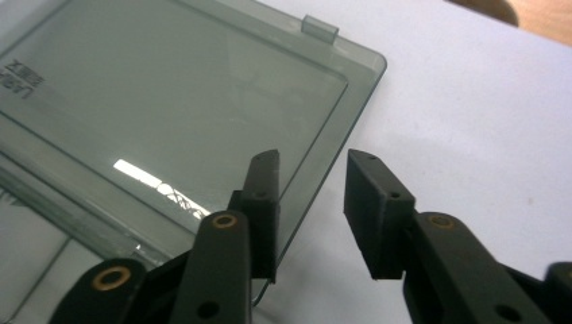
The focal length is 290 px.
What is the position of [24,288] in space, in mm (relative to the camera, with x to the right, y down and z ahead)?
(-124, 61, 139)

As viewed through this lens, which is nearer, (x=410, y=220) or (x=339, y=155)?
(x=410, y=220)

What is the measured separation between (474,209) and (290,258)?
0.091 m

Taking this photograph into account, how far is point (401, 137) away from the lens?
15.0 centimetres

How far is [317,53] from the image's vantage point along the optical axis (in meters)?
0.162

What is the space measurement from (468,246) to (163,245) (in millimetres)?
120

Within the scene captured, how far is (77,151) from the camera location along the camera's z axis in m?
0.157

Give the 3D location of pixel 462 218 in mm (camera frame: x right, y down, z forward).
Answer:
(84, 27, 139)

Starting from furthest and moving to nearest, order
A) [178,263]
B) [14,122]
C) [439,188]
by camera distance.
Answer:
[14,122]
[439,188]
[178,263]

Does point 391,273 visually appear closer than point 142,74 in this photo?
Yes

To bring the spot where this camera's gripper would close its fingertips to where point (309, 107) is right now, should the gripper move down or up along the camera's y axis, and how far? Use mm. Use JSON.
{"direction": "up", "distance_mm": 35}

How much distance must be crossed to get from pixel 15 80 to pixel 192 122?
113 mm

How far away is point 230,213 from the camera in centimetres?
7.3

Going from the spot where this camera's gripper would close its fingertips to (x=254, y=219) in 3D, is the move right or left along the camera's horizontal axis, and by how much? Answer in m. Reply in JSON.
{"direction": "left", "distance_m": 0.017}

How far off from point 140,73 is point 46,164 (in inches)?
2.74

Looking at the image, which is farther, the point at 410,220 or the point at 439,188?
the point at 439,188

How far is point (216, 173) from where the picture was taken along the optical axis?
150mm

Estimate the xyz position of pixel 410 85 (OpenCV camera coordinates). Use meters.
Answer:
(0.067, -0.041, 0.157)

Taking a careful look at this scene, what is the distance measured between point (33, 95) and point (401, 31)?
21.5cm

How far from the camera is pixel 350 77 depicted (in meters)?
0.158

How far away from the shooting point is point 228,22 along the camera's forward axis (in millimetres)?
173

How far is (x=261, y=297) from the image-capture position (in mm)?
136

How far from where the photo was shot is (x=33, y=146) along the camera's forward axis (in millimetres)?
159

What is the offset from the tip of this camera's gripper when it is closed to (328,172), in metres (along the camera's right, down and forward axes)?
(0.013, -0.001, 0.036)

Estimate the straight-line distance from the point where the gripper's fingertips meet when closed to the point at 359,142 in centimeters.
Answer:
5.1

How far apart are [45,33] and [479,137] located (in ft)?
0.858

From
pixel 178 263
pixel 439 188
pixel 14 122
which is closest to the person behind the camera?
pixel 178 263
